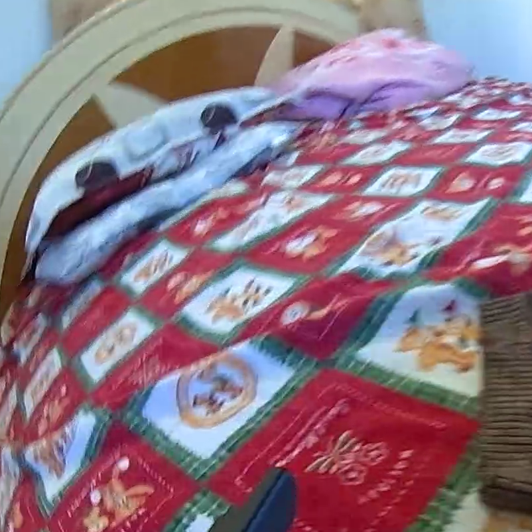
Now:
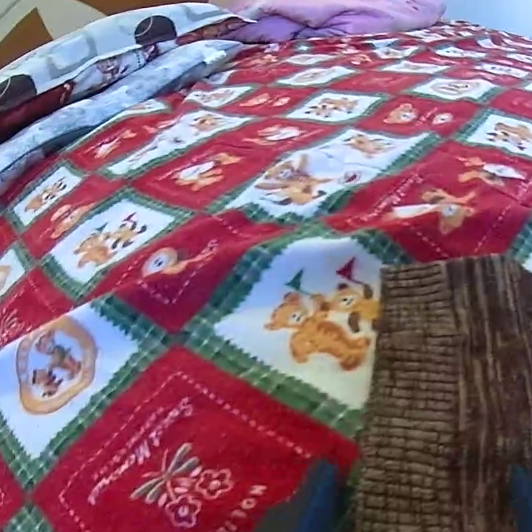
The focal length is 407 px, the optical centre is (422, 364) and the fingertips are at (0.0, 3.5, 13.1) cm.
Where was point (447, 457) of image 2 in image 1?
out of view
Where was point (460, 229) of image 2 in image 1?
[527, 271]
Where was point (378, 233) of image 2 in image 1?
[468, 279]
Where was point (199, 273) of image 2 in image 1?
[338, 318]
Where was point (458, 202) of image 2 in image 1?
[523, 252]
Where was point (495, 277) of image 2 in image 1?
out of view
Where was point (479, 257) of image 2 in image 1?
out of view
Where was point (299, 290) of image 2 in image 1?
[417, 324]
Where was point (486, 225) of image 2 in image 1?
out of view
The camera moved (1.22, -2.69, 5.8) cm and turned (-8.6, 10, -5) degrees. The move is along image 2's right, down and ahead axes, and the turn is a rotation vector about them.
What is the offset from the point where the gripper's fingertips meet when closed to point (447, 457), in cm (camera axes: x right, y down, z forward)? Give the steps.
In image 1: out of view, so can't triangulate
Depth ≈ 11.6 cm
Right of the camera = (x − centre x) × depth ÷ focal length = (447 − 422) × 11.6 ÷ 407 = 0.7 cm
Down from the camera = (y − centre y) × depth ÷ focal length = (457 − 364) × 11.6 ÷ 407 = 2.7 cm
Offset = (right, down, depth) − fingertips = (0.7, 2.7, 11.6) − (0.0, 3.5, 13.1) = (0.7, -0.8, -1.5) cm
Between the fingers? maybe
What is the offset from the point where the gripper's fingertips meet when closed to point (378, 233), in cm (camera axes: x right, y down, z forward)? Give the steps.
In image 1: (468, 279)
Lens distortion: too large to triangulate
Depth ≈ 17.4 cm
Right of the camera ≈ -2.0 cm
Down from the camera ≈ -5.9 cm
Offset = (right, down, depth) − fingertips = (-2.0, -5.9, 17.4) − (0.0, 3.5, 13.1) = (-2.0, -9.4, 4.3) cm
Between the fingers? no
